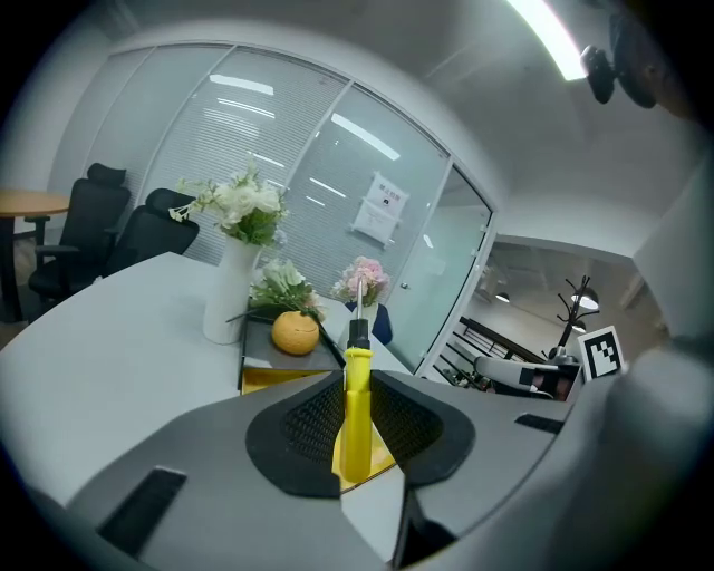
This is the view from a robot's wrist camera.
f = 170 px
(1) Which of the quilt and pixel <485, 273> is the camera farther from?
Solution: This photo doesn't show any quilt.
